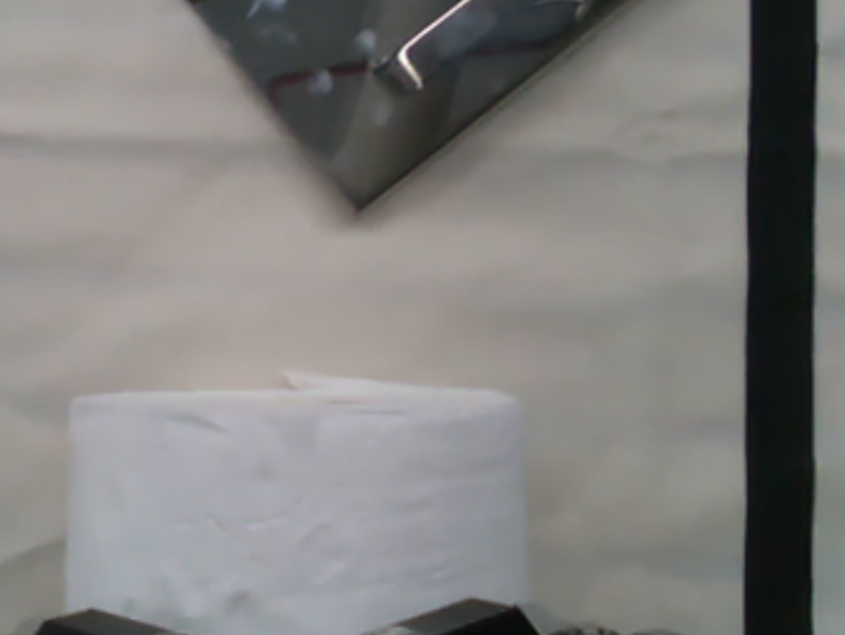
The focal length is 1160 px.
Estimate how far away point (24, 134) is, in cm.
35.7
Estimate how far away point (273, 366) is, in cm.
35.6
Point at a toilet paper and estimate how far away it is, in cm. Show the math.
Location: (291, 515)
Endpoints: (69, 524), (521, 505)
Size in the image = sqrt((521 - 69)^2 + (524 - 505)^2) = 452 px
Physical size ≈ 10.6 cm
Depth = focal length * physical size / size in the image = 1160 * 10.6 / 452 = 27.2 cm
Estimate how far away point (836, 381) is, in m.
0.36
